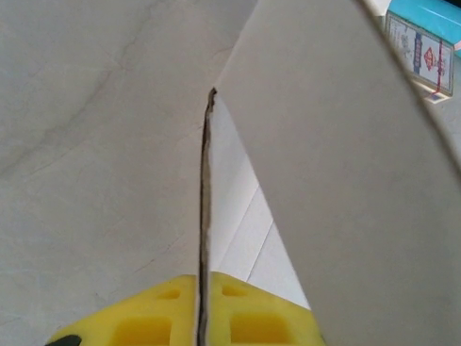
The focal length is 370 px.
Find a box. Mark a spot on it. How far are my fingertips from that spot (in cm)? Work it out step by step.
Where the fingertips would meet: pixel (199, 294), depth ≈ 9.3 cm
Box: pixel (426, 57), depth ≈ 34.9 cm
Ahead = object depth - fingertip depth = 34.9 - 9.3 = 25.6 cm
Right of the fingertips ≈ 21.9 cm
Down from the fingertips ≈ -12.8 cm
Total distance = √(ahead² + right² + down²) = √(25.6² + 21.9² + (-12.8)²) = 36.0 cm
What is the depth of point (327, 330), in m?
0.061
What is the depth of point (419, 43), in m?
0.350
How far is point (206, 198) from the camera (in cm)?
27.2
